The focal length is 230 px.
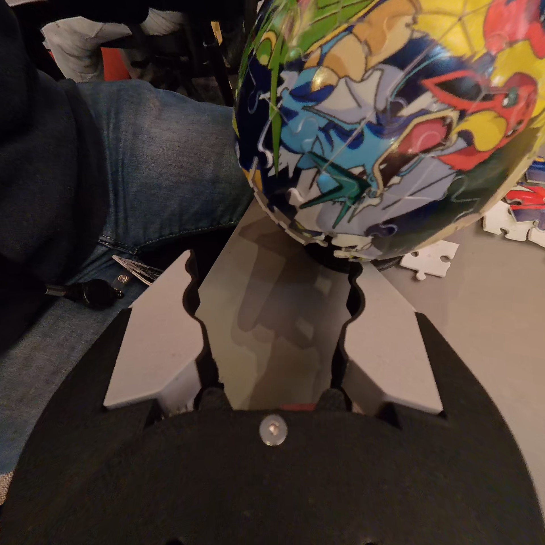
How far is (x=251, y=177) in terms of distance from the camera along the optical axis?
0.313 ft

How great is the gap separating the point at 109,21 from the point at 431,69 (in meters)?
0.387

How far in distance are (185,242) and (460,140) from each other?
37.2 centimetres

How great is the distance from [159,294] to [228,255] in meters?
0.097

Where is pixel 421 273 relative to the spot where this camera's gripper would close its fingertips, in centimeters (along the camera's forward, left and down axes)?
(0.1, -9.9, 1.6)

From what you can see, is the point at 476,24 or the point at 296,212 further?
the point at 296,212

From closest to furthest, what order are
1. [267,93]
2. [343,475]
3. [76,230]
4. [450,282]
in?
1. [343,475]
2. [267,93]
3. [450,282]
4. [76,230]

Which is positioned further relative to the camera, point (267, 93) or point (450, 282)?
point (450, 282)

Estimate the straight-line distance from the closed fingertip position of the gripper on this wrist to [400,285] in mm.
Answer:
90

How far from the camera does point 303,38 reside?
0.065 meters

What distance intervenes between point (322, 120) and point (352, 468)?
8.6 centimetres

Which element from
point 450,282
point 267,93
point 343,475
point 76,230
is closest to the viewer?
point 343,475

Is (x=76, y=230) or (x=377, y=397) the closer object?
(x=377, y=397)

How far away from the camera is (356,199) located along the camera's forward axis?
0.245ft

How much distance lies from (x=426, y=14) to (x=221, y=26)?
48.20 inches

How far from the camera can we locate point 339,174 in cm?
7.2

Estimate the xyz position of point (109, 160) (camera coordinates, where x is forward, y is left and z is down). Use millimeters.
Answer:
(278, 199, -136)

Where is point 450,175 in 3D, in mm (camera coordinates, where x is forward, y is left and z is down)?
(67, -52, -28)

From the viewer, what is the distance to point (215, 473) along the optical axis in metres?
0.043

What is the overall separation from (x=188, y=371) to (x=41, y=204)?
230mm

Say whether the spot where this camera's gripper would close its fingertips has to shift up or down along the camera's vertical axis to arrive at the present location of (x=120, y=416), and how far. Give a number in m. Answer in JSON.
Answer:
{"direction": "down", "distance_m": 0.050}

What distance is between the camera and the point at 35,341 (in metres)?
0.216

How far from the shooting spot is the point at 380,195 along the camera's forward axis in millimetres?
72

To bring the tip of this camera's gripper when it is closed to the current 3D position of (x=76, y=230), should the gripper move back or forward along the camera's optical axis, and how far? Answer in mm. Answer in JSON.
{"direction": "forward", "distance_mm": 83}

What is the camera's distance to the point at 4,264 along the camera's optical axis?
0.588 ft

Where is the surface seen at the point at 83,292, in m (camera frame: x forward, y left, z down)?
(0.223, 0.185, 0.020)

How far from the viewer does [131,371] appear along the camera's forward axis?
65 mm
